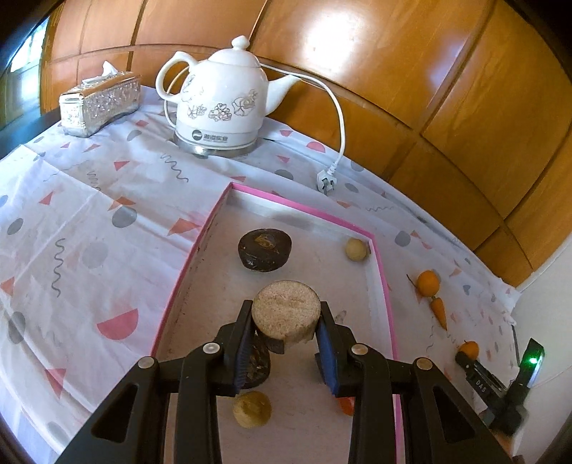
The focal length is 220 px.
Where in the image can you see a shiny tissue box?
[98, 104]

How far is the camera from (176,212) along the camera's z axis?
211 millimetres

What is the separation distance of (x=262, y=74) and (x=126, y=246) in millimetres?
298

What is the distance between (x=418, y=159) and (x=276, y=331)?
46.7 cm

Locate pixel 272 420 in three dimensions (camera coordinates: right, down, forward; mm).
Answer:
(-8, 123, 121)

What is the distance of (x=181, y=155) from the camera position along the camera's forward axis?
0.272 metres

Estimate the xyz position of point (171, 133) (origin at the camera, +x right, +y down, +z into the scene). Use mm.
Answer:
(-199, -203, 313)

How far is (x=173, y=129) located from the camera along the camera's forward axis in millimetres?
324

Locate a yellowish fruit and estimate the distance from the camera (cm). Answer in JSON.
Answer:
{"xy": [252, 409], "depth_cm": 10.6}

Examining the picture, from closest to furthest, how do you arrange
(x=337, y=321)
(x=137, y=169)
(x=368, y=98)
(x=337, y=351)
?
(x=337, y=351)
(x=337, y=321)
(x=137, y=169)
(x=368, y=98)

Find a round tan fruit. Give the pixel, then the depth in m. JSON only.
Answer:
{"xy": [286, 316], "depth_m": 0.099}

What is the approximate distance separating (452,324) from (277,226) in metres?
0.331

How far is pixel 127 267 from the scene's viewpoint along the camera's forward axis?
0.156 m

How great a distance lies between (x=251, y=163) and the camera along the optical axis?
1.055 ft

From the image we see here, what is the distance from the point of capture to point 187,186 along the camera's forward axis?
0.781 ft

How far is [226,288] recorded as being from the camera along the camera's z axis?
0.585 ft

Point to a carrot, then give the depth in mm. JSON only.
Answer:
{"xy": [439, 311], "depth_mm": 264}

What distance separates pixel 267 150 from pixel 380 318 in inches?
12.79

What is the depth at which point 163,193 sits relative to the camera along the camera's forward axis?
220mm

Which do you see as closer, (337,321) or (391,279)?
(337,321)

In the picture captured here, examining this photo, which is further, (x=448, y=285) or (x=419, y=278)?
(x=448, y=285)

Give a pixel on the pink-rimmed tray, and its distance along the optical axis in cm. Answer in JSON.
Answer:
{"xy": [381, 283], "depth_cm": 21.5}

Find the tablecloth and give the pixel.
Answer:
[89, 214]
